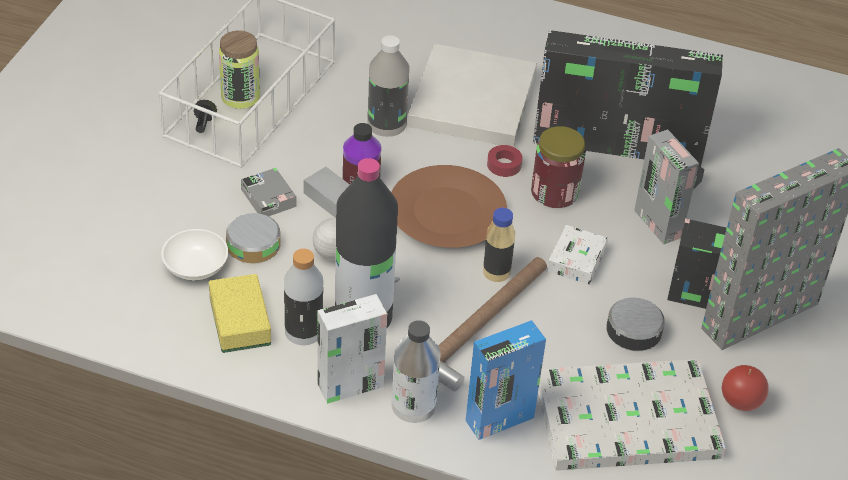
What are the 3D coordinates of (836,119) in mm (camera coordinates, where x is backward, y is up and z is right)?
(-2891, 211, 722)

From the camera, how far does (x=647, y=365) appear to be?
2440mm

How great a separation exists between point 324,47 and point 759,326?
3.116 ft

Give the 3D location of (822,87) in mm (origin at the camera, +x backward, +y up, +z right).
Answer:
(-2951, 273, 712)

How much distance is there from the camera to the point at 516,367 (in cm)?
227.7

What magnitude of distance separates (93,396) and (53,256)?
1066 mm

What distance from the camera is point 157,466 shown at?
11.337 ft

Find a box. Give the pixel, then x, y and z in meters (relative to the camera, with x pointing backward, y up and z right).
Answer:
(696, 263), at (-2.496, -0.036, 0.412)

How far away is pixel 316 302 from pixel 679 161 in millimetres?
606

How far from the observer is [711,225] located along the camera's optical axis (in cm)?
251.2

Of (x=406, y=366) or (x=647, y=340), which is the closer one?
(x=406, y=366)

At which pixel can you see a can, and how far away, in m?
(253, 238), 2.568 m

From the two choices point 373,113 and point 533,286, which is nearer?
point 533,286

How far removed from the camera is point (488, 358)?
7.334 ft

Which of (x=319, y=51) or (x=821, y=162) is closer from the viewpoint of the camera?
(x=821, y=162)

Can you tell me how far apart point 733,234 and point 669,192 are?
23.7cm

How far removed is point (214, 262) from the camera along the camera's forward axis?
8.430ft

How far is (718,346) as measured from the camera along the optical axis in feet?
8.213

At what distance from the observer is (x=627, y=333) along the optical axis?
2468 mm
